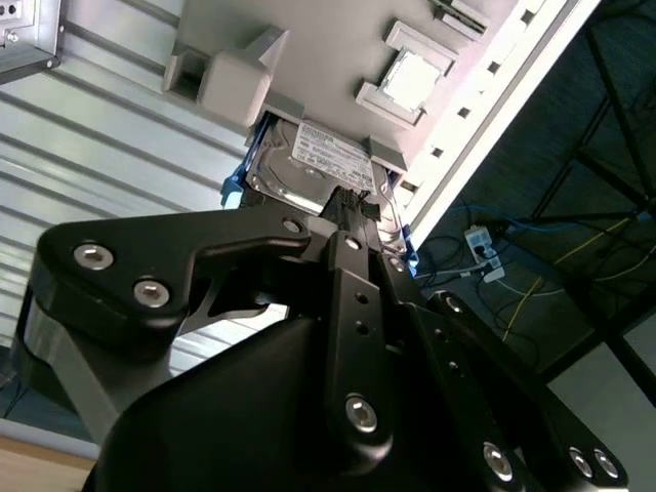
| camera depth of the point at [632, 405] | 1351 millimeters |
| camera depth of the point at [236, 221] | 103 millimeters |
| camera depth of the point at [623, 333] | 1329 millimeters |
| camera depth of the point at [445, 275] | 1447 millimeters |
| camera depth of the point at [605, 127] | 1134 millimeters |
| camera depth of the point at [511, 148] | 1185 millimeters |
